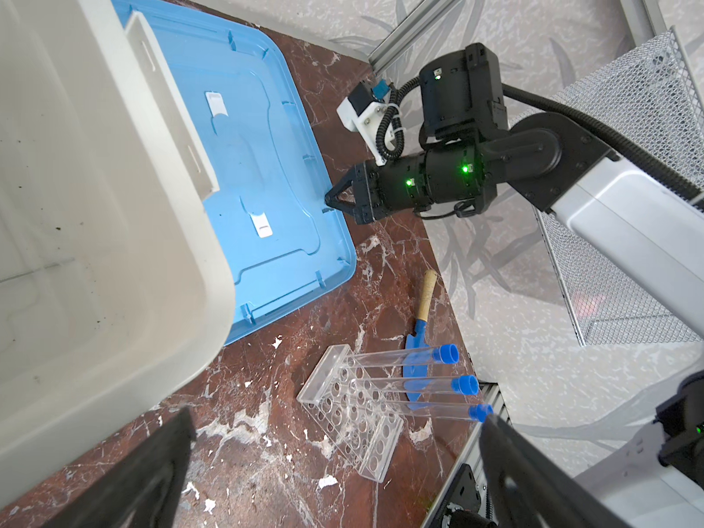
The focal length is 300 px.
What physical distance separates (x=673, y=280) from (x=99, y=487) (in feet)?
1.07

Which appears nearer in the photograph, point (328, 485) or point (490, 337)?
point (328, 485)

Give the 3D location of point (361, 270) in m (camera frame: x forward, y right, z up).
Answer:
(0.456, 0.013, -0.010)

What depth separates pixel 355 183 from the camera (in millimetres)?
336

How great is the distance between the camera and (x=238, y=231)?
1.043 ft

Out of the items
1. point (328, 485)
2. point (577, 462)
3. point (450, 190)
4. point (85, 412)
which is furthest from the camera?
point (577, 462)

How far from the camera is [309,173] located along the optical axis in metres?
0.42

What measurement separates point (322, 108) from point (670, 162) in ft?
1.60

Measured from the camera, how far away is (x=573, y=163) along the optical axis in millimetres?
236

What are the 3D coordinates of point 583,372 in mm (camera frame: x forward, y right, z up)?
(582, 430, -189)

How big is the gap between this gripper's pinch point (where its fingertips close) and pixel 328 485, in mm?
305

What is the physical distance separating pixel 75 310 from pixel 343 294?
0.29 meters

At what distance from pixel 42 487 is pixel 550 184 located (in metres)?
0.42

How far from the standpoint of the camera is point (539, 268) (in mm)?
586

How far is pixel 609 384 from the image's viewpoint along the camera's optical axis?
1.837 ft

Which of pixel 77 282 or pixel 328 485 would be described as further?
pixel 328 485

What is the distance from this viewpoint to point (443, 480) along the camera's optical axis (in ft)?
1.58

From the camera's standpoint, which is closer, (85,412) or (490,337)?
(85,412)

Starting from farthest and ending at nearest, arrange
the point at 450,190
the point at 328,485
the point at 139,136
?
the point at 328,485, the point at 450,190, the point at 139,136

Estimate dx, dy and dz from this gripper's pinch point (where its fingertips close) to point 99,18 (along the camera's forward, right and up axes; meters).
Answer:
(0.019, -0.096, 0.144)

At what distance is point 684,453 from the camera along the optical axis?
0.24m

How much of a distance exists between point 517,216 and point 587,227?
0.38 m

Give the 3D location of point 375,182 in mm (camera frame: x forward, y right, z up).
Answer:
(342, 26, 87)

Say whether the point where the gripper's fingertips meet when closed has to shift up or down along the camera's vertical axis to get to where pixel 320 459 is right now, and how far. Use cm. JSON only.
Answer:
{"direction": "down", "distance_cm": 15.7}

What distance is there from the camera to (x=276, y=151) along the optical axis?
382 millimetres

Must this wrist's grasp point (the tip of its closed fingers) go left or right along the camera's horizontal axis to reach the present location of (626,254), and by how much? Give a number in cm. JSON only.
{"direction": "right", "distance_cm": 20.9}

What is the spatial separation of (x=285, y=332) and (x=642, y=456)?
1.152ft
